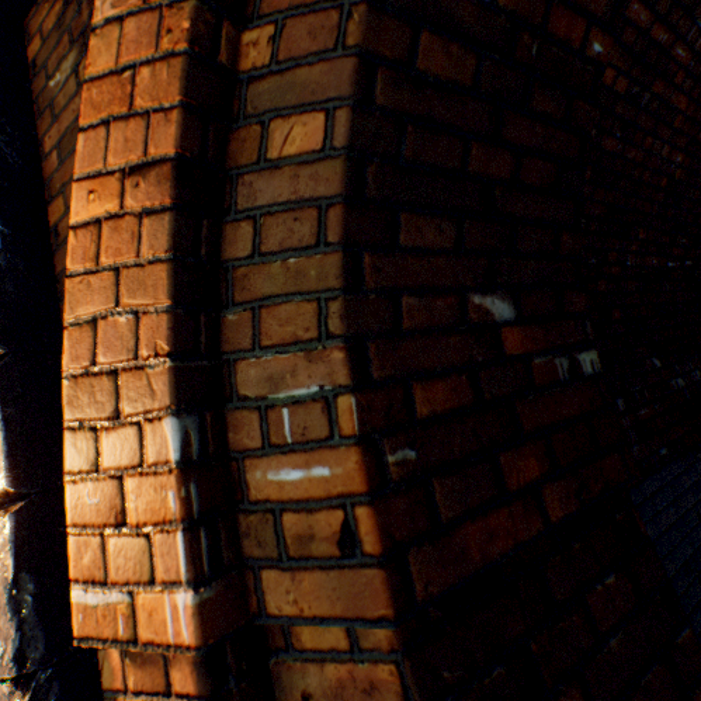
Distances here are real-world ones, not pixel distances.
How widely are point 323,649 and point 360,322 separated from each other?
0.58m

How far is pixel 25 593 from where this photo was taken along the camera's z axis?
1.04m

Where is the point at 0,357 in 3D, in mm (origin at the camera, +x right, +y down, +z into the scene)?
(-981, 18, 1194)

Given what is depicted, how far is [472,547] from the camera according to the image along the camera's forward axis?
2.76ft

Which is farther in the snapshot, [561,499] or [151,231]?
[561,499]

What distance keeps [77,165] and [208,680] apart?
1.10 m

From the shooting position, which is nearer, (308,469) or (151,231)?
(308,469)

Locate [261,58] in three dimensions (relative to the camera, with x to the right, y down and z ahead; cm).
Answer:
(-18, -58, 85)

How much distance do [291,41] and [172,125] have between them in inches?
10.8

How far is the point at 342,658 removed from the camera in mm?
788

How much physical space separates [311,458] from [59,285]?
110 centimetres

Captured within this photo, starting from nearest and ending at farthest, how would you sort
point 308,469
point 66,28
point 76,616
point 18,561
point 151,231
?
point 308,469
point 151,231
point 76,616
point 18,561
point 66,28

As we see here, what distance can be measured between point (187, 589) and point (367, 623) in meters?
0.31

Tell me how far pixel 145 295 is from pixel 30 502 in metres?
0.68

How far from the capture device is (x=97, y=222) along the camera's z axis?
96cm

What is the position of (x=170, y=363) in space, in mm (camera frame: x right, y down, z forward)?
(-335, 22, 815)

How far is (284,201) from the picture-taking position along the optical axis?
2.71 ft

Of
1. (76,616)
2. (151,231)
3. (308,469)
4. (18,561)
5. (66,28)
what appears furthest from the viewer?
(66,28)

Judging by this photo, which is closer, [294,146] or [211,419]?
[294,146]

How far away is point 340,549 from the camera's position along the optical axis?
754 millimetres

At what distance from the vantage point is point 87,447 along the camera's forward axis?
942 mm

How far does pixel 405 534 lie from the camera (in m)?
0.76

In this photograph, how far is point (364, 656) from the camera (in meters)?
0.76
